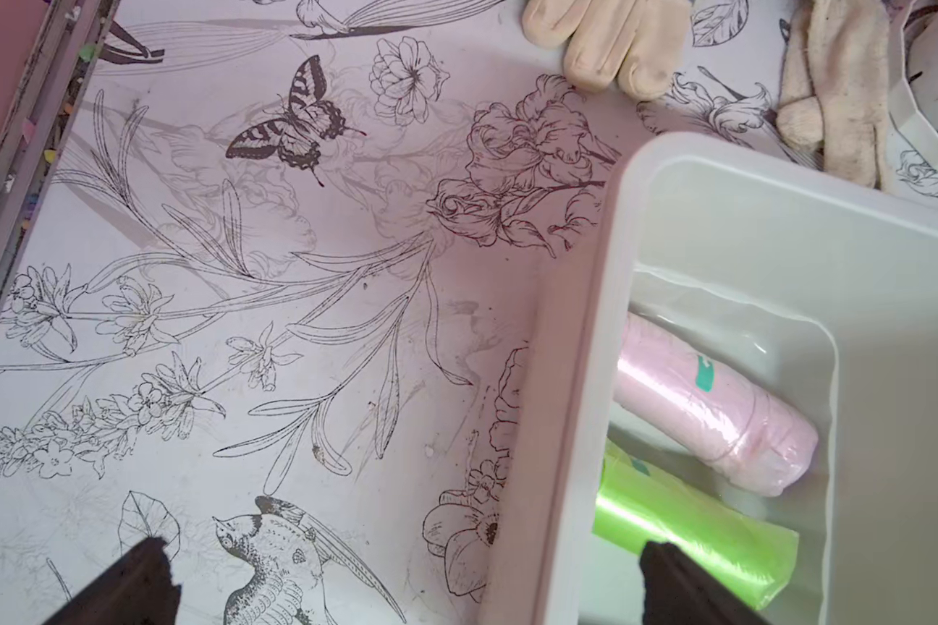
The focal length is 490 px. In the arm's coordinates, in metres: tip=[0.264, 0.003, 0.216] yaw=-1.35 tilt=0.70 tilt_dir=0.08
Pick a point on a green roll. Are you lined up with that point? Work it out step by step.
Green roll: pixel (652, 507)
Going straight down, the gripper lands at: (371, 464)
Offset right in the picture ≈ 0.147 m
Offset up in the picture ≈ -0.019 m
Picture right, in the arm's axes = (cos(yaw), sin(yaw)) = (cos(-1.35), sin(-1.35)) = (0.219, -0.976)
Picture up, in the arm's axes = (-sin(yaw), cos(yaw)) = (0.976, 0.219)
Move = offset right · picture right + offset up · picture up = 0.147 · (0.219, -0.976) + (-0.019) · (0.976, 0.219) = (0.014, -0.148) m
Goal = tip + move = (0.264, 0.003) + (0.014, -0.148) = (0.278, -0.145) m
Length of the move = √(0.014² + (-0.148)²) = 0.149 m
Lined up (within 0.02 m)? 0.149 ≥ 0.02, so no
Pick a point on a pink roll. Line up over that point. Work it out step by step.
Pink roll: pixel (744, 432)
Going straight down, the gripper lands at: (371, 464)
Offset right in the picture ≈ 0.207 m
Offset up in the picture ≈ 0.018 m
Picture right, in the arm's axes = (cos(yaw), sin(yaw)) = (cos(-1.35), sin(-1.35)) = (0.219, -0.976)
Picture up, in the arm's axes = (-sin(yaw), cos(yaw)) = (0.976, 0.219)
Move = offset right · picture right + offset up · picture up = 0.207 · (0.219, -0.976) + 0.018 · (0.976, 0.219) = (0.063, -0.198) m
Goal = tip + move = (0.264, 0.003) + (0.063, -0.198) = (0.327, -0.195) m
Length of the move = √(0.063² + (-0.198)²) = 0.208 m
Lined up before the move (within 0.02 m)? 0.208 ≥ 0.02, so no
